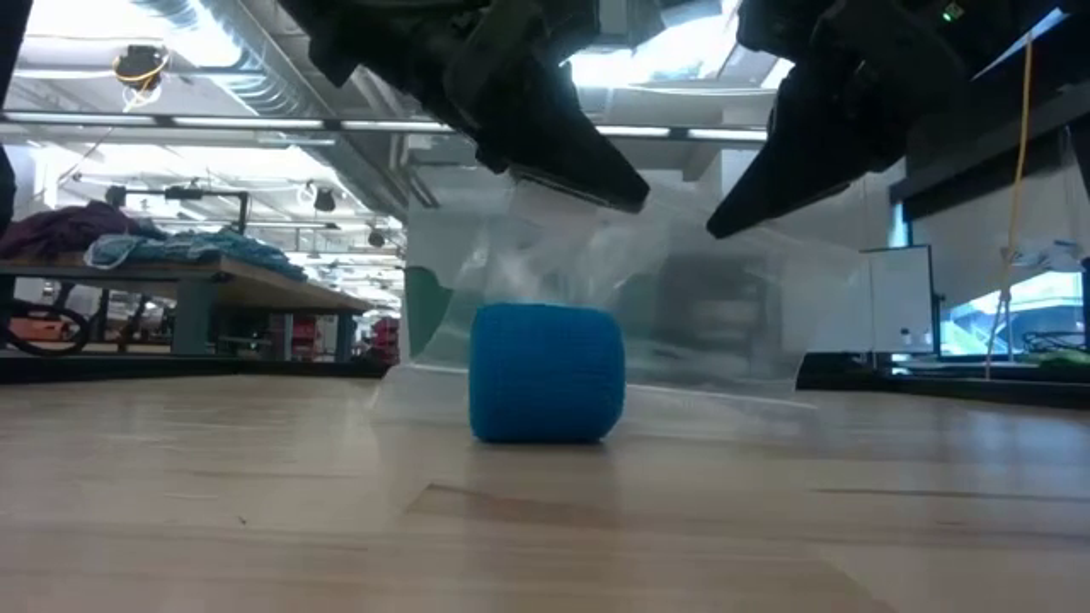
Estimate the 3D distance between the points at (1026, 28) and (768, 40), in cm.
11.2
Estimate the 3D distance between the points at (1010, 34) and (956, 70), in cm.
10.2
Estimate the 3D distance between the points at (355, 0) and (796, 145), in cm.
25.5
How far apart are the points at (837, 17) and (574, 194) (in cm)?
16.7
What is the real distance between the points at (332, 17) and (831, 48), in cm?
27.1
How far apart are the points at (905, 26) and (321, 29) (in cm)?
29.9
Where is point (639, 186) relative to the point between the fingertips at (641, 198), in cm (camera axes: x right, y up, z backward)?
-0.4, 0.3, 1.6
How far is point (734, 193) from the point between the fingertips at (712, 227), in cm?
2.4
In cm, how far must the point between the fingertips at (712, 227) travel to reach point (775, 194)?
3.8
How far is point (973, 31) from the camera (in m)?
0.249
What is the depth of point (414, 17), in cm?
31.2
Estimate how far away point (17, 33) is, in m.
0.394
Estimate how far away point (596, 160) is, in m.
0.300
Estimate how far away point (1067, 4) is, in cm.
28.0
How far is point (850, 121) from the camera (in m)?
0.252
